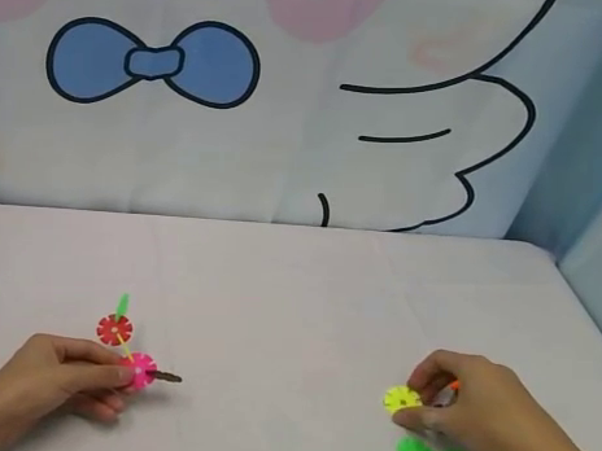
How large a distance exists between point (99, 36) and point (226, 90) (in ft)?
0.48

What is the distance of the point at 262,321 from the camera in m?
0.67

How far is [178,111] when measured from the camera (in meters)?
0.67

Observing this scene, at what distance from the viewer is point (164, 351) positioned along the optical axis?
608mm

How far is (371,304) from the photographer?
72.1cm

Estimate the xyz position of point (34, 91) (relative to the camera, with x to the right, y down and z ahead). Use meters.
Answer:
(-0.273, -0.154, 0.608)

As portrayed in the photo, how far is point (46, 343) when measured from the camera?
0.51 meters

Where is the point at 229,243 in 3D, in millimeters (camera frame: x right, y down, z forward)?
(-83, 24, 756)

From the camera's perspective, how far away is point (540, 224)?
0.86 m

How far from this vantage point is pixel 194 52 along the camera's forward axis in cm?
62.7

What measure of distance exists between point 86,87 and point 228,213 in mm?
248

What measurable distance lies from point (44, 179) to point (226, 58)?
0.27m

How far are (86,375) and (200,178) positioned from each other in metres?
0.31

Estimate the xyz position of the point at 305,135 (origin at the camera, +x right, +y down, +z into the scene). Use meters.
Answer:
(0.005, -0.110, 0.715)

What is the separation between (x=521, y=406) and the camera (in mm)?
556

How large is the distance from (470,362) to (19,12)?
525 millimetres

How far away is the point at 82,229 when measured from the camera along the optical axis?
2.283 feet
